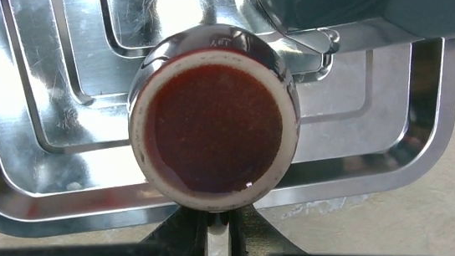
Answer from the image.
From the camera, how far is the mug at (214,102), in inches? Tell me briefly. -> The mug at (214,102) is at a depth of 3 inches.
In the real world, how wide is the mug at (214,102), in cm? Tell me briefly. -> The width of the mug at (214,102) is 4 centimetres.
